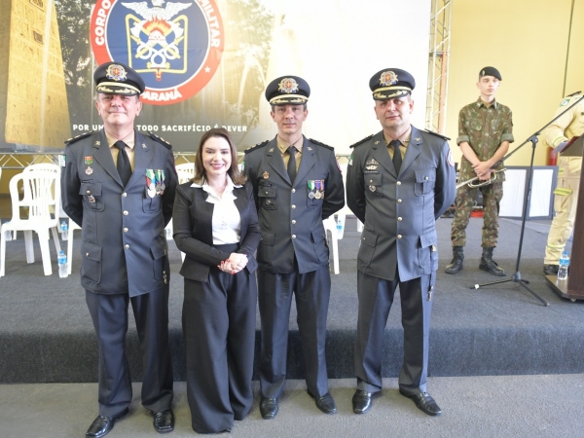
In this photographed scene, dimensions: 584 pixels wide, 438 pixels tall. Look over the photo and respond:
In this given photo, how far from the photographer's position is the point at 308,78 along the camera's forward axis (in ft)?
17.0

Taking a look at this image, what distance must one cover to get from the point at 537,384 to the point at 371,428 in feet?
3.61

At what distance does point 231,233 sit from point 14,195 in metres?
2.82

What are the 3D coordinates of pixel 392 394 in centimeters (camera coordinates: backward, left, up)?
(-221, -54, -95)

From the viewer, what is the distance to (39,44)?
498 cm

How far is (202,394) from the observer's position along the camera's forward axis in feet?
6.11

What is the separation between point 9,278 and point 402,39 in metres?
4.95

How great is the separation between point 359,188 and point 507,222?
4852 millimetres

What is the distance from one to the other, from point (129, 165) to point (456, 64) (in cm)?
730

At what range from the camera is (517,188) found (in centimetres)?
675

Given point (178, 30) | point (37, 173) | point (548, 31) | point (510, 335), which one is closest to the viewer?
point (510, 335)

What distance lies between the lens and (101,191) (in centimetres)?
179

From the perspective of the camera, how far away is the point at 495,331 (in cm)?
242

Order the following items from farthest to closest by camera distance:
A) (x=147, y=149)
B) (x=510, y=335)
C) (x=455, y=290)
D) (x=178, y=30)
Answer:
(x=178, y=30) → (x=455, y=290) → (x=510, y=335) → (x=147, y=149)

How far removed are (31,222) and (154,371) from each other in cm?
238

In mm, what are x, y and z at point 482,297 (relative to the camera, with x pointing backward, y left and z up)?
(-2934, -1364, -562)

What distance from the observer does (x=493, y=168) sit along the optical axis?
3.44 m

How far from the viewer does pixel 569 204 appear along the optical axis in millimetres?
3413

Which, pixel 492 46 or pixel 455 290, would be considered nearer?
pixel 455 290

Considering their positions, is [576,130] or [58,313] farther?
[576,130]

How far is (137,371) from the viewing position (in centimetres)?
237

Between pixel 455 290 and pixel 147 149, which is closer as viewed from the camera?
pixel 147 149

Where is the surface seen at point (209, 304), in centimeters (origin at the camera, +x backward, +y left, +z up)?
(-179, 36, -38)
